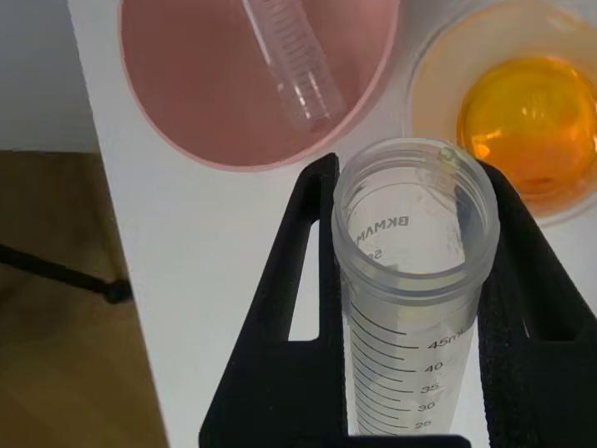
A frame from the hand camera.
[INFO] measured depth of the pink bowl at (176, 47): 30 cm
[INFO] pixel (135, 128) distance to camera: 38 cm
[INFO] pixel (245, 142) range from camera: 30 cm
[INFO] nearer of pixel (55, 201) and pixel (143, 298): pixel (143, 298)
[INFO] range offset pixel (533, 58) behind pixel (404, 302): 17 cm
